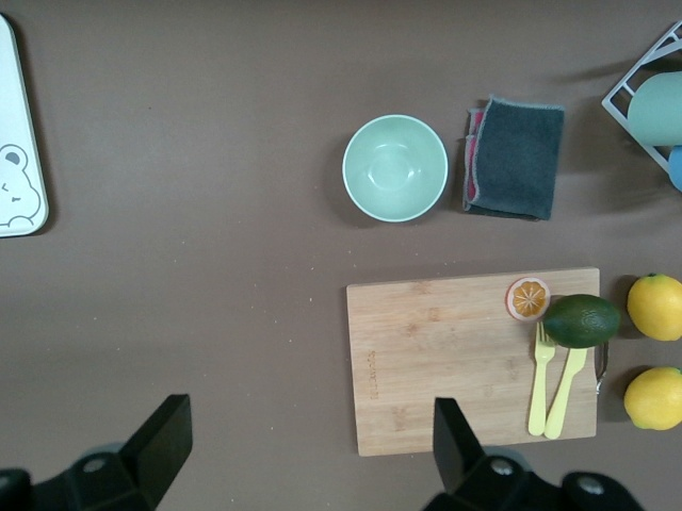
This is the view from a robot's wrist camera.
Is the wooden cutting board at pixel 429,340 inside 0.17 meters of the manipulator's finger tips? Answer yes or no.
no

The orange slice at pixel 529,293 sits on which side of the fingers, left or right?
right

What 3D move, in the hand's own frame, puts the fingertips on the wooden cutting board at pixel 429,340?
right by 0.127 meters, down by 0.092 meters, forward by 0.367 meters

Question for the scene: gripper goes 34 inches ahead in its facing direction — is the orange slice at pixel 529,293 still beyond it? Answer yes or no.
no

